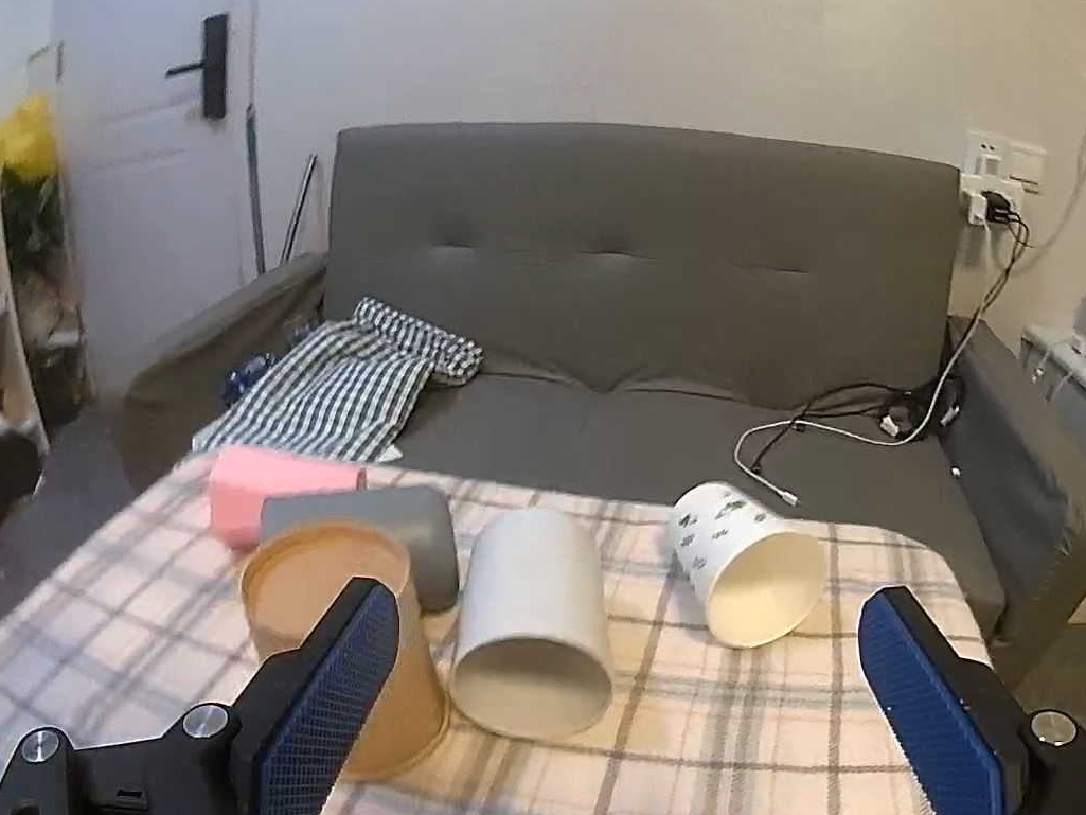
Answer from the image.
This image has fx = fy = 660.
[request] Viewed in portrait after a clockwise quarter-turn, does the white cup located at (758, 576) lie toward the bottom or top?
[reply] bottom
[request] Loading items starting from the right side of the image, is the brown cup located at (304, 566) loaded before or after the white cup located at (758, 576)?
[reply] after
